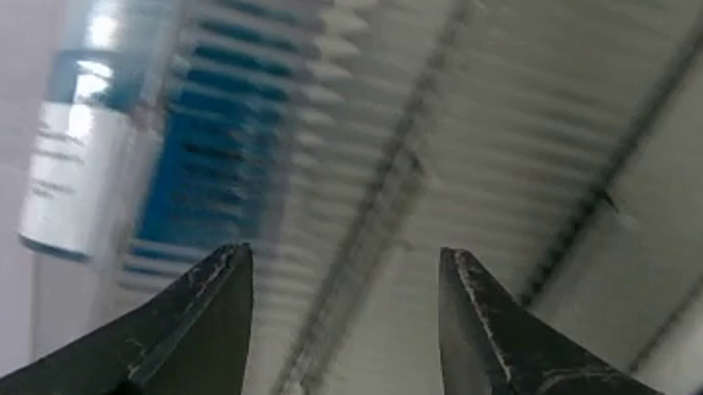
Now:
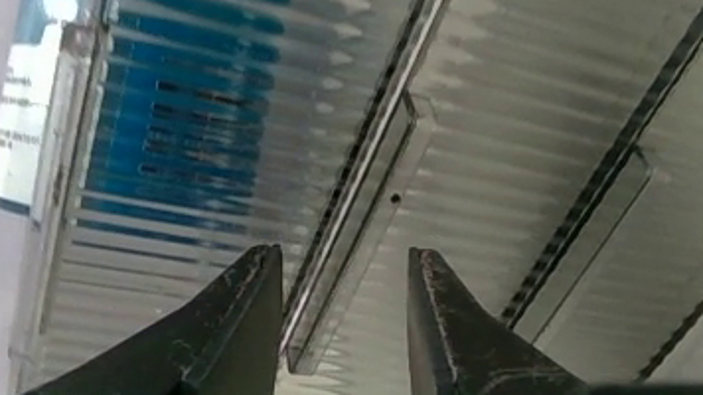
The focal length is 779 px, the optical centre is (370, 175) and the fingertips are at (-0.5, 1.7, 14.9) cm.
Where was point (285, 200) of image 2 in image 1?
[300, 245]
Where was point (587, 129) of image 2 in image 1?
[564, 182]
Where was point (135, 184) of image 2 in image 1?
[161, 230]
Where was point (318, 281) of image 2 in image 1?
[328, 315]
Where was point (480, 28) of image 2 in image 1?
[476, 101]
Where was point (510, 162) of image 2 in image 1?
[499, 211]
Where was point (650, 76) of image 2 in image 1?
[616, 137]
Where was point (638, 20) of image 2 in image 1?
[608, 92]
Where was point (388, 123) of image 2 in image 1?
[397, 180]
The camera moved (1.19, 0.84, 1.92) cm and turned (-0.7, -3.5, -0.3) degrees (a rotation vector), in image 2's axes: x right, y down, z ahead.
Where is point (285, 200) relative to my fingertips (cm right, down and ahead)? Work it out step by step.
Match in image 1: (300, 245)
Lens distortion: small
Without the rotation = (300, 245) rotated by (0.7, 3.5, 0.3) degrees = (347, 235)
Parallax in x = 347 - 285 = 62 px
Pixels from centre = 347 - 370 = -23 px
Depth = (focal length · move right - pixels from centre · move ahead) / parallax = (779 · 1.19 - (-23) · 1.92) / 62 = (927.01 - (-44.16)) / 62 = 971.17 / 62 = 15.7 cm
Right of the camera = (x - centre x) · depth / focal length = (285 - 370) · 15.7 / 779 = -1.7 cm
Down from the camera = (y - centre y) · depth / focal length = (200 - 175) · 15.7 / 779 = 0.5 cm
Offset = (right, down, depth) - fingertips = (-1.7, 0.5, 15.7) - (-0.5, 1.7, 14.9) = (-1.2, -1.2, 0.8) cm
Would the fingertips close on that exact spot? maybe
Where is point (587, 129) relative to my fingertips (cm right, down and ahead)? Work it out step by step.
Match in image 1: (564, 182)
Lens distortion: small
Without the rotation = (564, 182) rotated by (0.7, 3.5, 0.3) degrees = (615, 174)
Parallax in y = 174 - 129 = 45 px
Pixels from centre = 174 - 175 = -1 px
Depth = (focal length · move down - pixels from centre · move ahead) / parallax = (779 · 0.84 - (-1) · 1.92) / 45 = (654.36 - (-1.92)) / 45 = 656.28 / 45 = 14.6 cm
Right of the camera = (x - centre x) · depth / focal length = (587 - 370) · 14.6 / 779 = 4.1 cm
Down from the camera = (y - centre y) · depth / focal length = (129 - 175) · 14.6 / 779 = -0.9 cm
Offset = (right, down, depth) - fingertips = (4.1, -0.9, 14.6) - (-0.5, 1.7, 14.9) = (4.6, -2.6, -0.3) cm
Would the fingertips close on that exact spot? no
